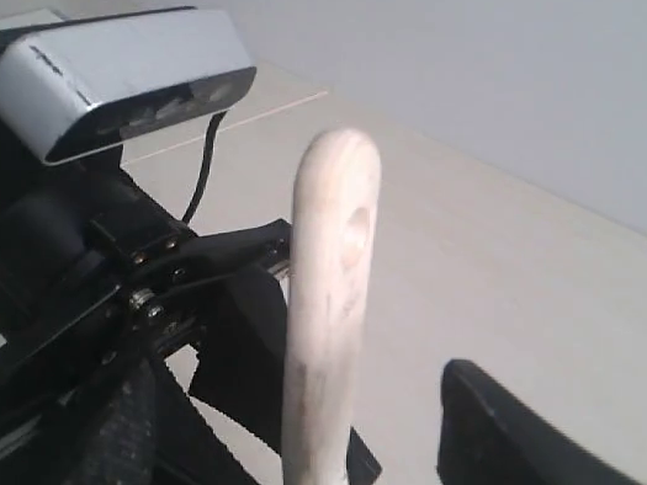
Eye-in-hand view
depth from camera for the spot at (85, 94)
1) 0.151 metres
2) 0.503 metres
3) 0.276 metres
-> 1
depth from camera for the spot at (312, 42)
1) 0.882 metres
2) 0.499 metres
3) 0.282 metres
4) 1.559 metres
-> 1
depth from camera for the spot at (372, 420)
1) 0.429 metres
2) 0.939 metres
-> 1
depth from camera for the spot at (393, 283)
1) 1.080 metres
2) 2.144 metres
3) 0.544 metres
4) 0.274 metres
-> 3
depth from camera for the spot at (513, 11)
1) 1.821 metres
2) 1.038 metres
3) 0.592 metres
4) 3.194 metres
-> 3
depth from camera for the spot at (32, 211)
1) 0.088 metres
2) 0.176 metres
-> 2
